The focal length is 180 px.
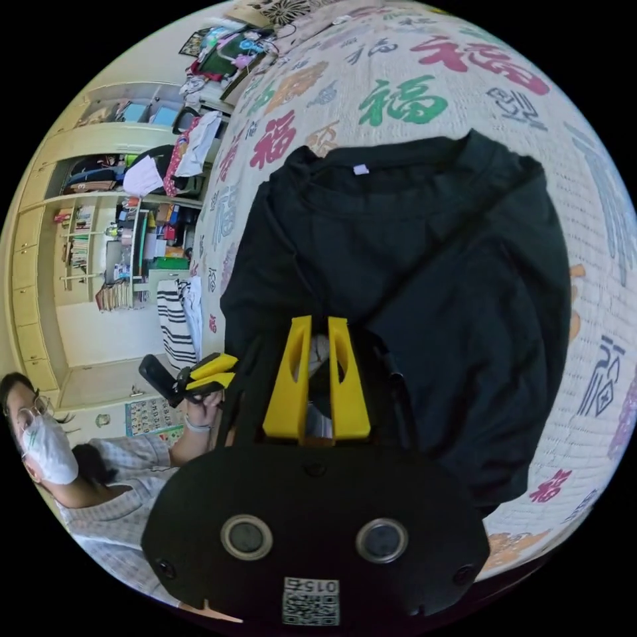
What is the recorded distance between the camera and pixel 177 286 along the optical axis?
0.502 meters

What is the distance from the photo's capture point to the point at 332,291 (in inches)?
7.19

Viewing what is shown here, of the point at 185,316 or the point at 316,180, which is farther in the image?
the point at 185,316

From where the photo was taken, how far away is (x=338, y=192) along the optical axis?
16.5 centimetres

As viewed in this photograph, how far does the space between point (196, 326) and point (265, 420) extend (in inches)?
24.24

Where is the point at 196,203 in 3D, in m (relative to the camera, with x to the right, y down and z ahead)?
(-1.380, -1.422, 1.642)

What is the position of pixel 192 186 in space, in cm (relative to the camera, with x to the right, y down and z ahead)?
(-88.6, -100.4, 94.2)

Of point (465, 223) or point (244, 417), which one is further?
point (465, 223)

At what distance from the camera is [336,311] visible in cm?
18.2

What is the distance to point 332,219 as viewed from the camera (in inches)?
6.79

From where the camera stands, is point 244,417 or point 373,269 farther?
point 373,269

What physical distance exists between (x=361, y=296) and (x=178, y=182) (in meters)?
1.438

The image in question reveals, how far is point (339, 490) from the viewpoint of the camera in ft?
0.125

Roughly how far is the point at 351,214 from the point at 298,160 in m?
0.130

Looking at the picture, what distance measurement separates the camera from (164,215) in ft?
4.795

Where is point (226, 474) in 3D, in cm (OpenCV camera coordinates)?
(-2.6, 4.4, 4.0)

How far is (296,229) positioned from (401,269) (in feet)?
0.423

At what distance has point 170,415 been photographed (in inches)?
58.46

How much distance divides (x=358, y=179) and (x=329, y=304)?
13.7 centimetres

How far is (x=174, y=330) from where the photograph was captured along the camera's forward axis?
55.5 centimetres

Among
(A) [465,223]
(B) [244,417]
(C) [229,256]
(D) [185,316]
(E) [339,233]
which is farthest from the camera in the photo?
(D) [185,316]

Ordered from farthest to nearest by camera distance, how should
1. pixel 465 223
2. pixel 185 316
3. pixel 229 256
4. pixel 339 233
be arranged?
pixel 185 316 > pixel 229 256 > pixel 339 233 > pixel 465 223

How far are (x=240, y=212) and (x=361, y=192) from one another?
11.41 inches
